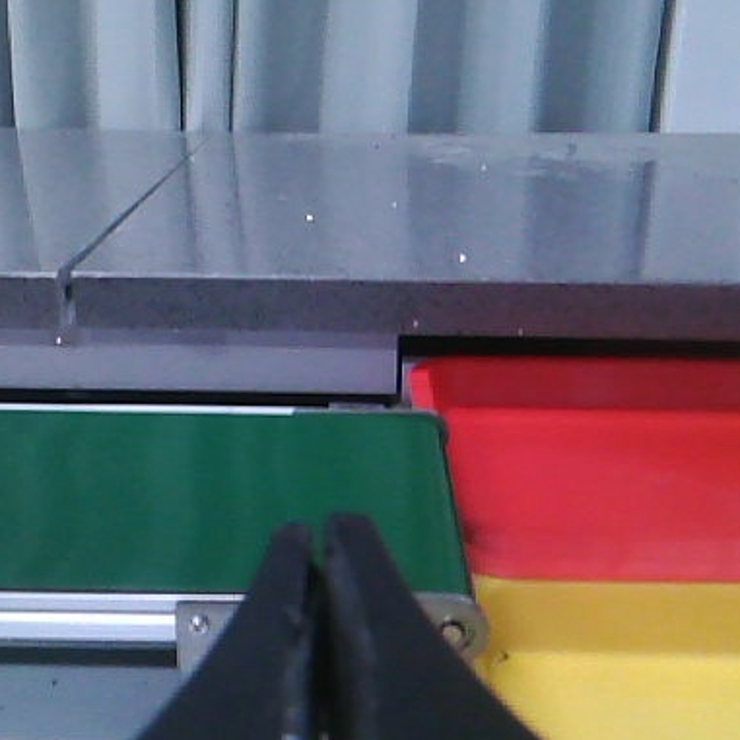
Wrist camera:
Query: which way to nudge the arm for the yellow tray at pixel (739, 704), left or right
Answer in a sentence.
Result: Relative to my fingers, the yellow tray at pixel (739, 704) is on my right.
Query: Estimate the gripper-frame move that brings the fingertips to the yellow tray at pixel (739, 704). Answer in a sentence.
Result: Measured from the fingertips in the gripper frame, the yellow tray at pixel (739, 704) lies 166 millimeters to the right, 203 millimeters down and 213 millimeters forward.
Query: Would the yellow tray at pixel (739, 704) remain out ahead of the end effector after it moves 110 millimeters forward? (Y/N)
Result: Y
